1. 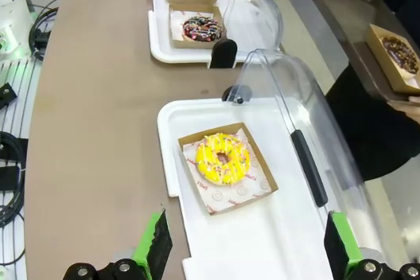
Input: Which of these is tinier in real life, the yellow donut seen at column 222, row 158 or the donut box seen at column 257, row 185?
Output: the yellow donut
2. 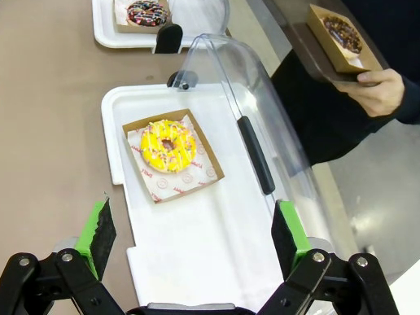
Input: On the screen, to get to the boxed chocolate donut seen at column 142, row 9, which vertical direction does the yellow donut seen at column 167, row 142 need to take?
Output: up
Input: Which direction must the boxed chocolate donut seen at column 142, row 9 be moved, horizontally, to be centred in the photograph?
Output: right
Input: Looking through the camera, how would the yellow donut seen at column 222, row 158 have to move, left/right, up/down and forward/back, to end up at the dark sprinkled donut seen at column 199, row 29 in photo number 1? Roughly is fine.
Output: left by 6 centimetres, up by 28 centimetres and forward by 13 centimetres
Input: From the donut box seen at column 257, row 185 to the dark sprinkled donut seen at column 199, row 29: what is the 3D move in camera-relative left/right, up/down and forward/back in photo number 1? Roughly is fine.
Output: left by 12 centimetres, up by 33 centimetres and forward by 12 centimetres
